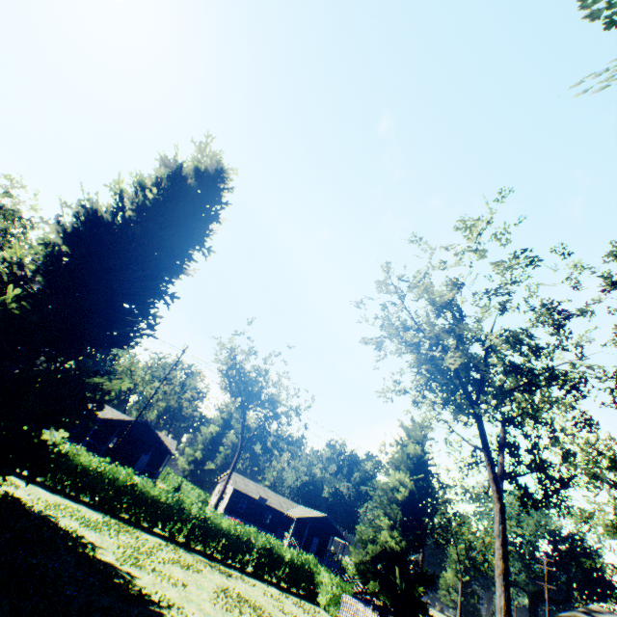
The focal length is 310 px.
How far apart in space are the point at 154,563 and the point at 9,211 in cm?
3608

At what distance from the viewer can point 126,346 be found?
53.7ft

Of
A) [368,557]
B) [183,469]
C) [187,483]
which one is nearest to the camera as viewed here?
[368,557]

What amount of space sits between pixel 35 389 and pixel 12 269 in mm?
4788

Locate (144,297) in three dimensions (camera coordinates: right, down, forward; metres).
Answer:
(-8.43, -0.57, 15.81)

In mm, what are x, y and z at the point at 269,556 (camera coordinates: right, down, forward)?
(-2620, 16660, 20703)

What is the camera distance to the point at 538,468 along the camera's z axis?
17891 mm

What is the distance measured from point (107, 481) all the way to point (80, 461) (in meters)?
1.97

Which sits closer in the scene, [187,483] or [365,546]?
[365,546]

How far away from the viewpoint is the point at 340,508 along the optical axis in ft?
233

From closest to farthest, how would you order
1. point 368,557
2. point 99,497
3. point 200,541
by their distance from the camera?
point 99,497
point 200,541
point 368,557

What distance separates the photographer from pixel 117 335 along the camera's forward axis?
14.9 meters

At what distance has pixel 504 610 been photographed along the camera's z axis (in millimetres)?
13711

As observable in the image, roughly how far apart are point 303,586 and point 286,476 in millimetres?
54537

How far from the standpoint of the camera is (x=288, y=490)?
7469 centimetres

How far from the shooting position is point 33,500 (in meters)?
13.4

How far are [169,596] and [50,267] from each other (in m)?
12.9

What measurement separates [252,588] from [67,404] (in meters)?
13.8

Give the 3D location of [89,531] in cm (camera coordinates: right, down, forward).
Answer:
(-930, 947, 1309)

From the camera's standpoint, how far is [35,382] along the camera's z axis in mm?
11672

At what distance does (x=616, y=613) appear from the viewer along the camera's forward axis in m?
19.4

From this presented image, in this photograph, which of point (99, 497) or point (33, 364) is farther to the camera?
point (99, 497)

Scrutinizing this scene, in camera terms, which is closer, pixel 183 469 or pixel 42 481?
pixel 42 481
